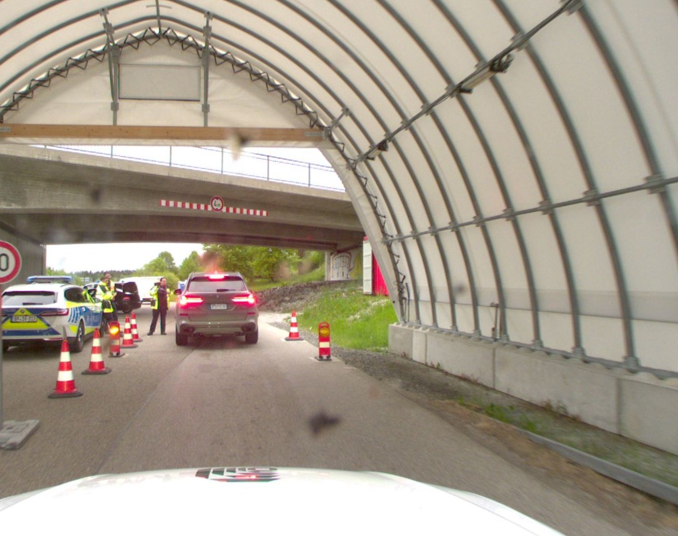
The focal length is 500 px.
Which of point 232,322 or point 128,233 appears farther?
point 128,233

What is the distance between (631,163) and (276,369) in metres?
5.47

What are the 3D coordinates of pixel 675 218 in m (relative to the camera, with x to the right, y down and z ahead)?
(2.91, -0.43, 5.32)

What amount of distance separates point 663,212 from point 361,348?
7031 millimetres

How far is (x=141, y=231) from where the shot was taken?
26.7 meters

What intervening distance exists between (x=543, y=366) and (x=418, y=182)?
3.73m

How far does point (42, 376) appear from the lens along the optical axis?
7243mm

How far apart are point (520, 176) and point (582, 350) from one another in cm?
218

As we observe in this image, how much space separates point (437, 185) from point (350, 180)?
9.87 feet

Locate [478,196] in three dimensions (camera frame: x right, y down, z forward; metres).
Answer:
(1.90, -1.02, 7.94)

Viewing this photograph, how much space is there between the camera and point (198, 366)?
28.1ft

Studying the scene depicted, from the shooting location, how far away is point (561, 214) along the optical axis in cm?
660

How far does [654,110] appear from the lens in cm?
513

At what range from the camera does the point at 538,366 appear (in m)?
6.93

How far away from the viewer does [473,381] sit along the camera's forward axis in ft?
26.6

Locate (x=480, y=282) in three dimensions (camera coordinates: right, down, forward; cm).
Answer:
(210, 23, 863)

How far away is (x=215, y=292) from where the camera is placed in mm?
10999

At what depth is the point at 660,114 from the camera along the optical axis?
509 cm

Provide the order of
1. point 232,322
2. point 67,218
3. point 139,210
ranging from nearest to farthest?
point 232,322
point 139,210
point 67,218

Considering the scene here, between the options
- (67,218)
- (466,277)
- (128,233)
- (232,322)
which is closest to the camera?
(466,277)

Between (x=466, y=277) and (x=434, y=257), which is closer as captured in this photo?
(x=466, y=277)

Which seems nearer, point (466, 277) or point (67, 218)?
point (466, 277)

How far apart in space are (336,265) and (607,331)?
3615 cm
